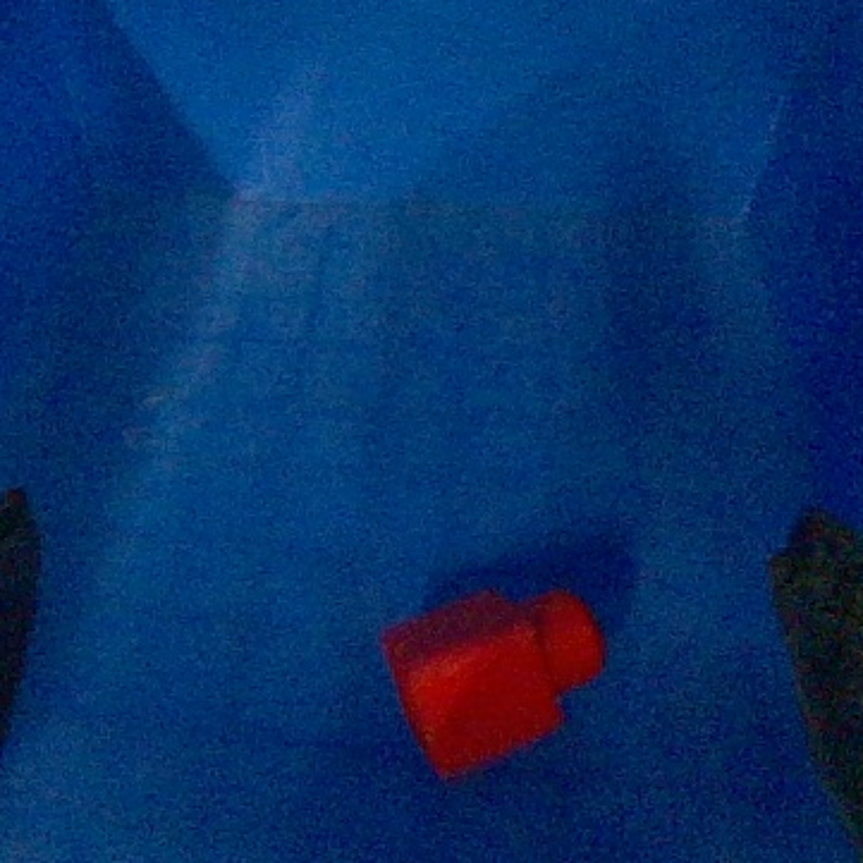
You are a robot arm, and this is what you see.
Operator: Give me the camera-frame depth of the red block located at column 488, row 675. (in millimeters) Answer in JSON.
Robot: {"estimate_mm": 255}
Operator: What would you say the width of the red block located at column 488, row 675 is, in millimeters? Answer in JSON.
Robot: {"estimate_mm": 44}
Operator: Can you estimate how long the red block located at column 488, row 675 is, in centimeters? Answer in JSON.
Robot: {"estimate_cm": 6.1}
